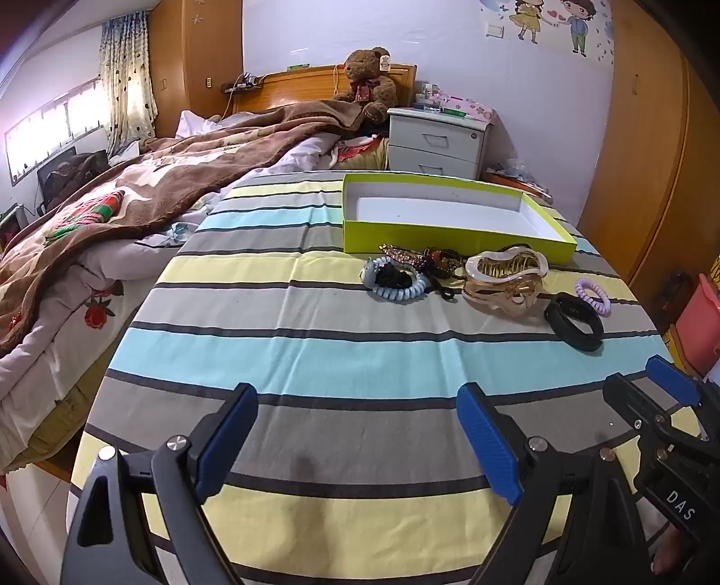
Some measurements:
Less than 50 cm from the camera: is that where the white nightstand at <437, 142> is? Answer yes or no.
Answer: No.
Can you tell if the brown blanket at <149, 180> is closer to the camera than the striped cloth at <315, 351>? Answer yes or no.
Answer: No.
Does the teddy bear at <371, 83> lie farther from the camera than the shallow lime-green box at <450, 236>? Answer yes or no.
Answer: Yes.
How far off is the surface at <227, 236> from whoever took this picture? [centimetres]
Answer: 28.1 cm.
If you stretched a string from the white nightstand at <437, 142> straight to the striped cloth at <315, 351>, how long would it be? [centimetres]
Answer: 105.6 cm.
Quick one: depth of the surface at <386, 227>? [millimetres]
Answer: 235 mm.
